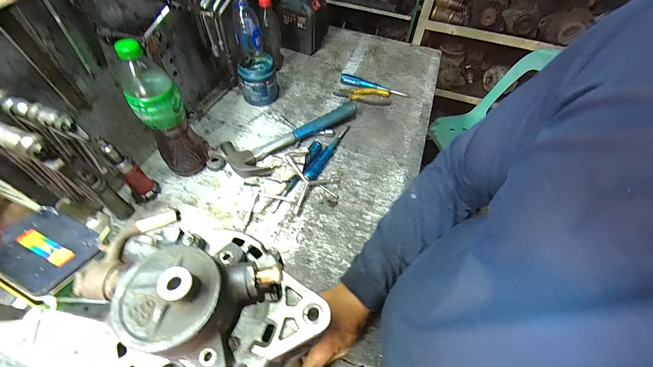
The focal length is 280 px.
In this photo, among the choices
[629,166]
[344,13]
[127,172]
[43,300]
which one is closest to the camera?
[629,166]

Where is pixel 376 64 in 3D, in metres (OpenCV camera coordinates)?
(0.152, -0.363, 0.855)

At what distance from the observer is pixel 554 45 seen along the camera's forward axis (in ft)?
3.895

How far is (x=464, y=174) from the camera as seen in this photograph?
0.354m

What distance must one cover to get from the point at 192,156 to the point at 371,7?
129.0 cm

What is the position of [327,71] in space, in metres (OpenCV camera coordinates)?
(0.004, -0.334, 0.835)

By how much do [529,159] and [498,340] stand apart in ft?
0.461

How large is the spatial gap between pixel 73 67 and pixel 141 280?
0.426 metres

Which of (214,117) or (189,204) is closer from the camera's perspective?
(189,204)

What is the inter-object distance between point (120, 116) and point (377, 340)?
602 mm

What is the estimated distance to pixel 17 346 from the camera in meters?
0.417

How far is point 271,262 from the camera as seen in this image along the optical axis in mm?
246

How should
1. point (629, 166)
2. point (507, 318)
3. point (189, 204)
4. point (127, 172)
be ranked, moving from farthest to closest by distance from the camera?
point (189, 204) > point (127, 172) > point (507, 318) > point (629, 166)

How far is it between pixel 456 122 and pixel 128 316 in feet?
4.965

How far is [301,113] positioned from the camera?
0.725m

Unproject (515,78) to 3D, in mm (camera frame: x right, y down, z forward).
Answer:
(892, -497, 1321)

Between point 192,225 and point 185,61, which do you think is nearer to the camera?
point 192,225

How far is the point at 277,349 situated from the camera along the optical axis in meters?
0.206

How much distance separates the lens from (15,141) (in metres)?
0.310

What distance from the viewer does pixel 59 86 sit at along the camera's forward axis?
0.399 metres

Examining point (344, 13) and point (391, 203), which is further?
point (344, 13)

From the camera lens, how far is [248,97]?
0.717m

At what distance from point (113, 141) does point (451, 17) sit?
133.9 cm
